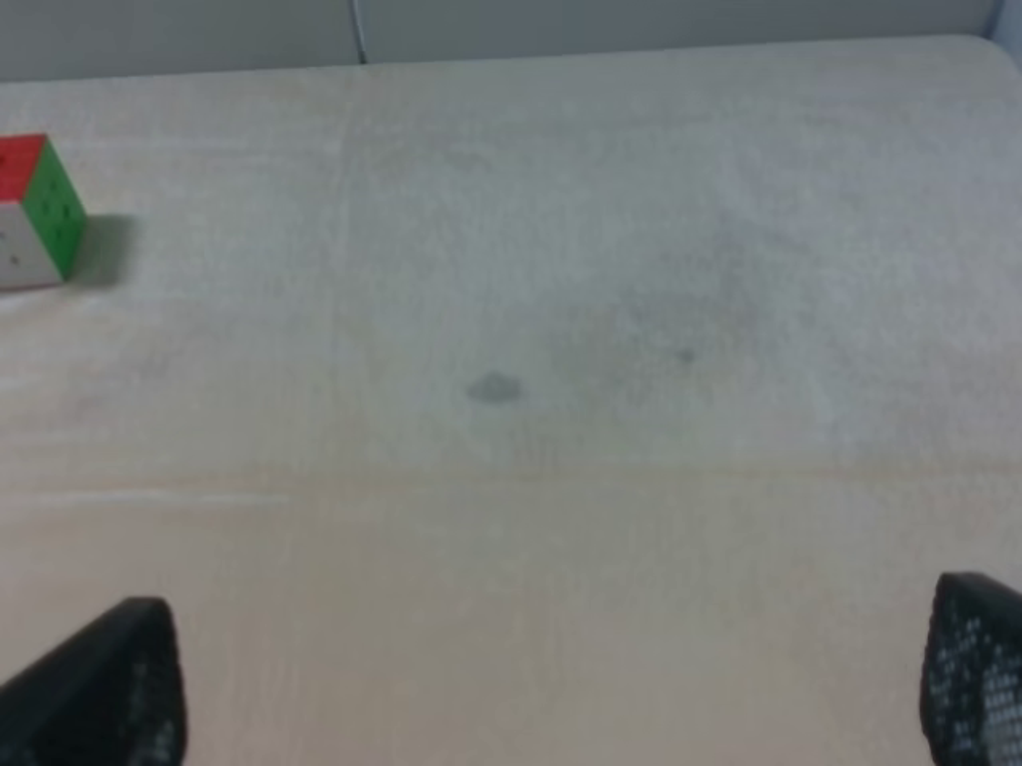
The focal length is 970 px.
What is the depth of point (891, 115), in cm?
62.6
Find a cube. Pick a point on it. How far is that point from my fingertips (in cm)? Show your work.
Where the fingertips would meet: pixel (534, 626), depth ~ 12.0 cm
Cube: pixel (35, 213), depth ~ 50.3 cm
Ahead = object depth - fingertip depth = 50.3 - 12.0 = 38.3 cm
Right of the fingertips ~ -24.7 cm
Down from the fingertips ~ -11.8 cm
Straight-line distance = sqrt(ahead**2 + right**2 + down**2) = sqrt(38.3**2 + (-24.7)**2 + (-11.8)**2) = 47.1 cm
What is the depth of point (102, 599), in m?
0.403
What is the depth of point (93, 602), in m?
0.402
